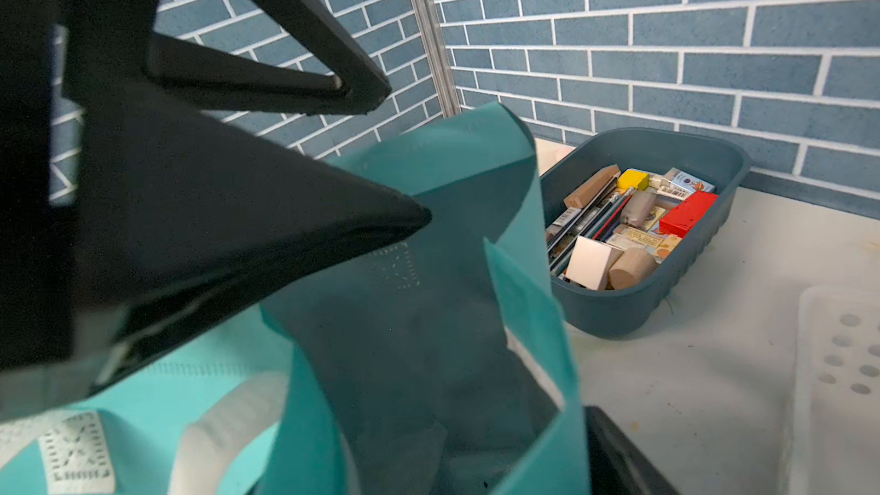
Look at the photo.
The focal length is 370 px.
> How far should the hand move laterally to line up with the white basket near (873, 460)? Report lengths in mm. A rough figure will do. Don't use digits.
Right: two hundred forty-nine millimetres
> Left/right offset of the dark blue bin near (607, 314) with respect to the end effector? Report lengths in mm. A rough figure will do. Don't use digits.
Right: one hundred twenty-five millimetres
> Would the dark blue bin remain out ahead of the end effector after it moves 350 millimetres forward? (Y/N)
N
